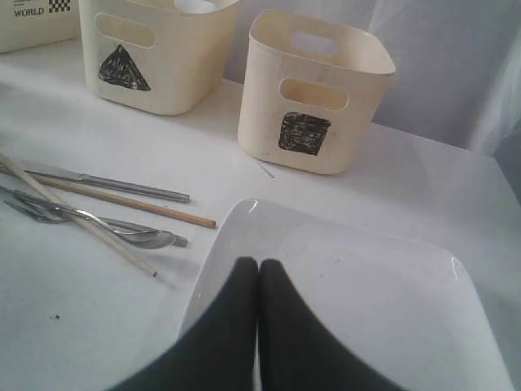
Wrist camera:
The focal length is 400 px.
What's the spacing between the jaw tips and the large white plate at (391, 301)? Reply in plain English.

Approximately 0.280 meters.

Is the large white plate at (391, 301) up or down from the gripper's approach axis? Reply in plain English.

Go down.

